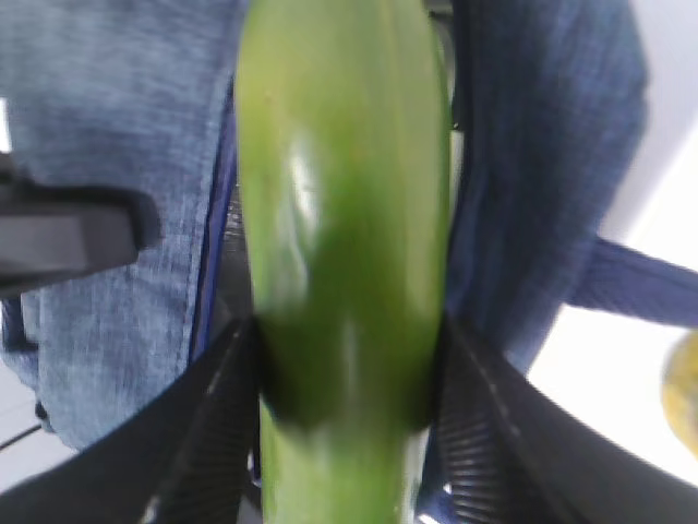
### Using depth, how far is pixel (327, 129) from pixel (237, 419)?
Around 5.2 centimetres.

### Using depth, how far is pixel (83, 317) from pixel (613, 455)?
Around 14.9 centimetres.

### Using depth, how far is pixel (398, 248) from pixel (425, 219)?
Around 0.7 centimetres.

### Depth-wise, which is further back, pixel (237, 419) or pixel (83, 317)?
Pixel (83, 317).

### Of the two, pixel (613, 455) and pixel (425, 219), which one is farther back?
Pixel (425, 219).

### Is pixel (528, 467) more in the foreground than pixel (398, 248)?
Yes.

